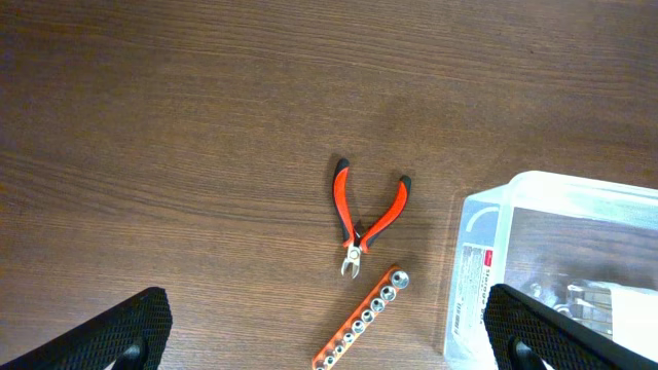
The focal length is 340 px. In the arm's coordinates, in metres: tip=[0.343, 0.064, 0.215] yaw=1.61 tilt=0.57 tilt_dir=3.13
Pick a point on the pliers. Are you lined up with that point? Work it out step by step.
Pliers: at (357, 245)
Where the gripper would land: (321, 248)
Error right in the image ≈ 0.034 m
Error up in the image ≈ 0.005 m
Image right, in the arm's axes = (cos(yaw), sin(yaw)) = (cos(1.61), sin(1.61)) = (-0.039, 0.999)
Image up, in the arm's axes = (-sin(yaw), cos(yaw)) = (-0.999, -0.039)
Move = error right * image right + error up * image up = 0.034 * (-0.039, 0.999) + 0.005 * (-0.999, -0.039) = (-0.006, 0.034) m
Goal = tip + move = (0.343, 0.064) + (-0.006, 0.034) = (0.337, 0.098) m
Distance to move = sqrt((-0.006)^2 + 0.034^2) = 0.035 m
Lined up (within 0.02 m)? 0.035 >= 0.02, so no
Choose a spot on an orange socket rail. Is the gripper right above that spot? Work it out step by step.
Orange socket rail: at (327, 354)
Where the gripper would land: (321, 248)
Error right in the image ≈ 0.006 m
Error up in the image ≈ -0.094 m
Image right, in the arm's axes = (cos(yaw), sin(yaw)) = (cos(1.61), sin(1.61)) = (-0.039, 0.999)
Image up, in the arm's axes = (-sin(yaw), cos(yaw)) = (-0.999, -0.039)
Move = error right * image right + error up * image up = 0.006 * (-0.039, 0.999) + (-0.094) * (-0.999, -0.039) = (0.094, 0.010) m
Goal = tip + move = (0.343, 0.064) + (0.094, 0.010) = (0.437, 0.074) m
Distance to move = sqrt(0.094^2 + 0.010^2) = 0.095 m
Lined up (within 0.02 m)? 0.095 >= 0.02, so no
